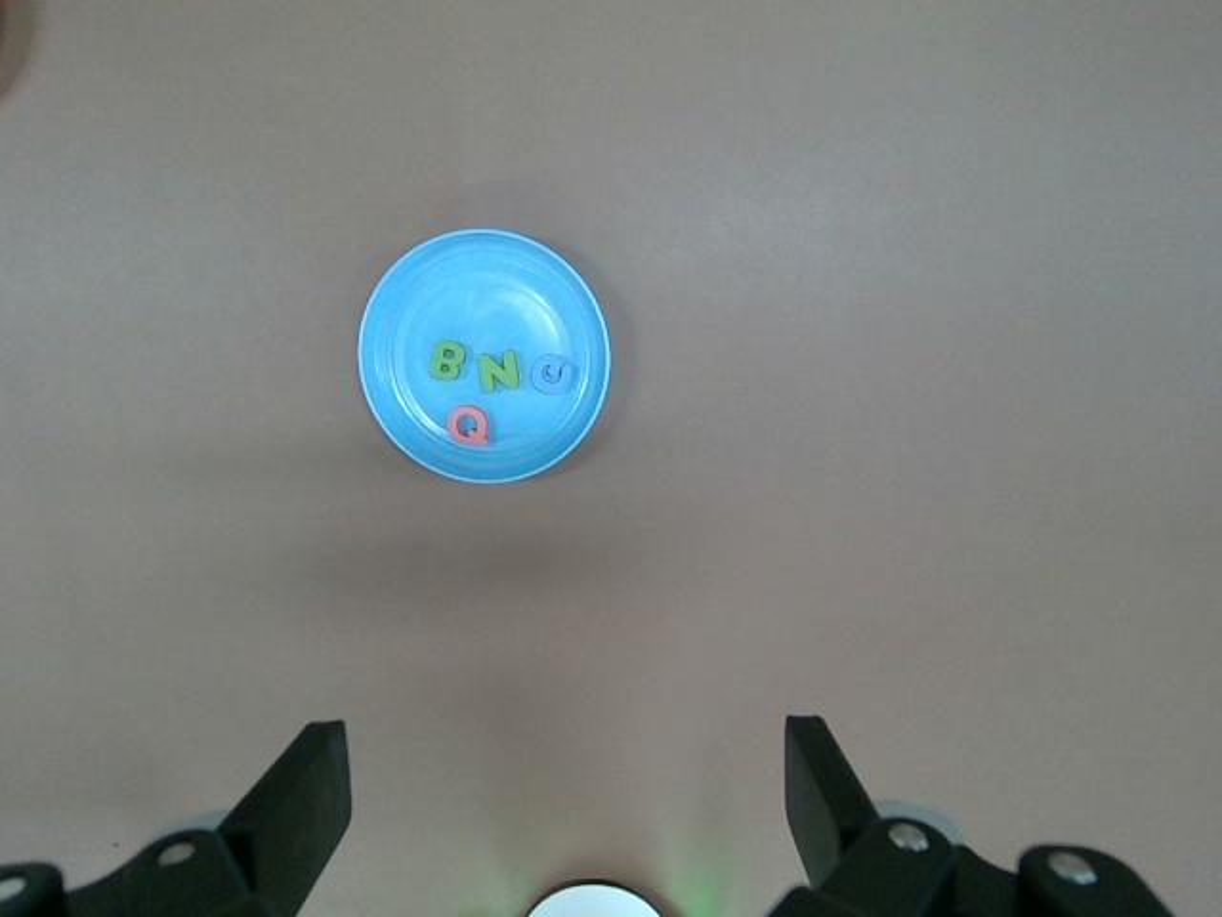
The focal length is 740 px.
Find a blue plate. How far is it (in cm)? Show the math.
Location: (485, 348)
Opposite edges: (484, 230), (484, 482)
Span in the image = 482 − 230 = 252 px
Actual span ≈ 19.7 cm
Distance from the camera = focal length × actual span / span in the image = 740 × 19.7 / 252 = 57.8 cm
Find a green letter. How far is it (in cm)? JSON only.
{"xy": [447, 354], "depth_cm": 59.7}
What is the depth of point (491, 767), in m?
0.671
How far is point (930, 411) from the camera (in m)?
0.599
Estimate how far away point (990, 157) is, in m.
0.562
